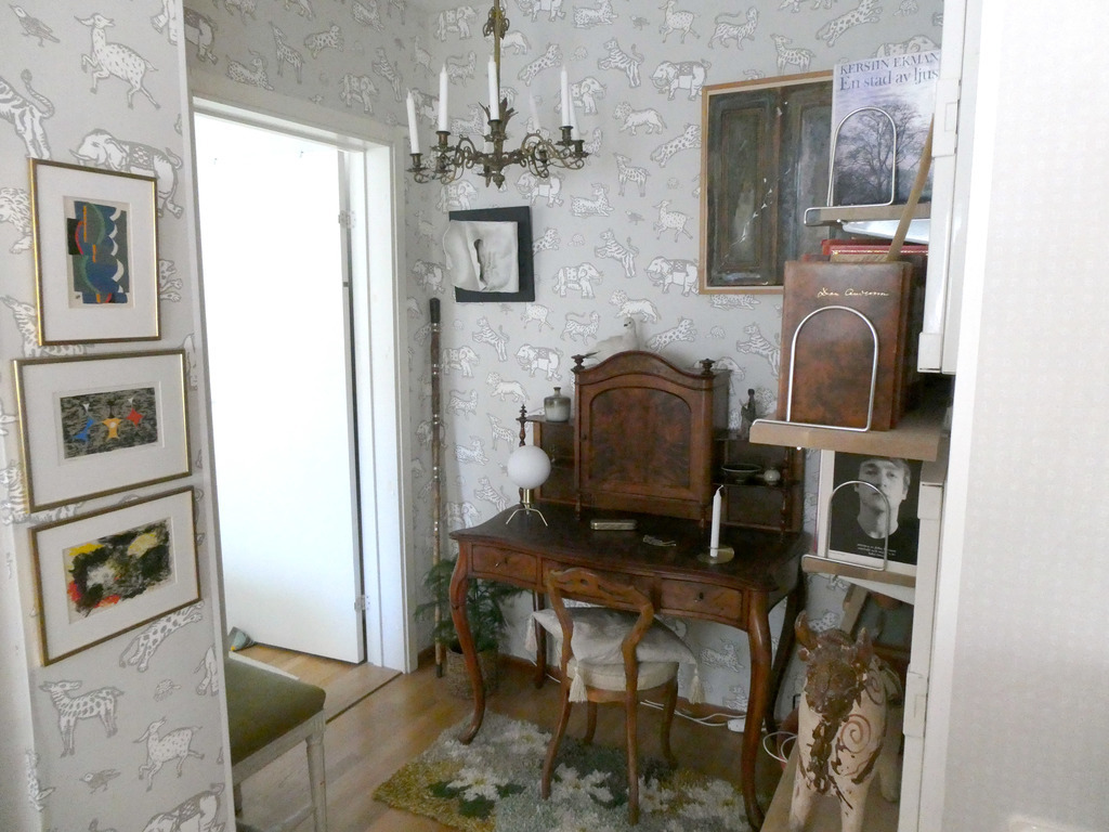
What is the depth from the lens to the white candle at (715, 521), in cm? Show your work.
Opposite edges: (718, 488), (713, 557)
Actual size across the view ≈ 20.2 cm
Apparent size = sqrt((718 - 713)^2 + (557 - 488)^2) = 69 px
Focal length ≈ 770 px
Depth = focal length * actual size / apparent size = 770 * 20.2 / 69 = 225.4 cm
